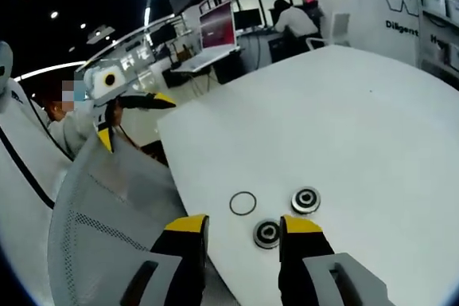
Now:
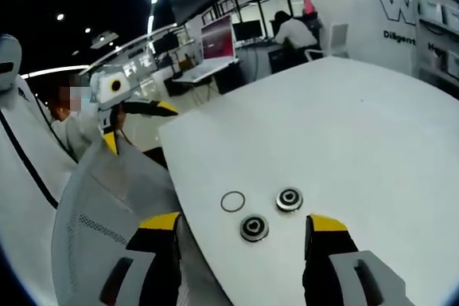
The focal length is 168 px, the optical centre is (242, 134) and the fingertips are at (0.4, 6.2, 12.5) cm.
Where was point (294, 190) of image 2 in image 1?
[311, 190]
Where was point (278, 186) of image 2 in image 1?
[292, 185]
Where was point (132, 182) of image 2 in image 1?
[130, 179]
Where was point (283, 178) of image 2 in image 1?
[293, 176]
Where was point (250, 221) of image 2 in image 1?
[264, 226]
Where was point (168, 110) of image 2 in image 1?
[165, 102]
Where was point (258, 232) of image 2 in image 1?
[274, 238]
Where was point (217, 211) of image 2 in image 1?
[226, 214]
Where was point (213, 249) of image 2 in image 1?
[224, 257]
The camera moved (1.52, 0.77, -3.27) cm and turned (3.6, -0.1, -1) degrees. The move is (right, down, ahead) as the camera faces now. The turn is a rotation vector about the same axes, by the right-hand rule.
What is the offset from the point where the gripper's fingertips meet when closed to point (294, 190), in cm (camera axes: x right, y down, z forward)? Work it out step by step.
In image 1: (311, 190)
Lens distortion: too large to triangulate
Estimated depth ≈ 24.5 cm
Right of the camera ≈ 8.3 cm
Down from the camera ≈ 8.8 cm
Offset = (right, down, depth) − fingertips = (8.3, 8.8, 24.5) − (0.4, 6.2, 12.5) = (7.9, 2.6, 12.0) cm
Between the fingers? no
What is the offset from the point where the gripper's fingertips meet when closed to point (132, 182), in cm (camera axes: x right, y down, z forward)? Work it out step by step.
In image 1: (130, 179)
Lens distortion: too large to triangulate
Estimated depth ≈ 27.2 cm
Right of the camera ≈ -21.7 cm
Down from the camera ≈ 9.5 cm
Offset = (right, down, depth) − fingertips = (-21.7, 9.5, 27.2) − (0.4, 6.2, 12.5) = (-22.1, 3.3, 14.7) cm
Between the fingers? no
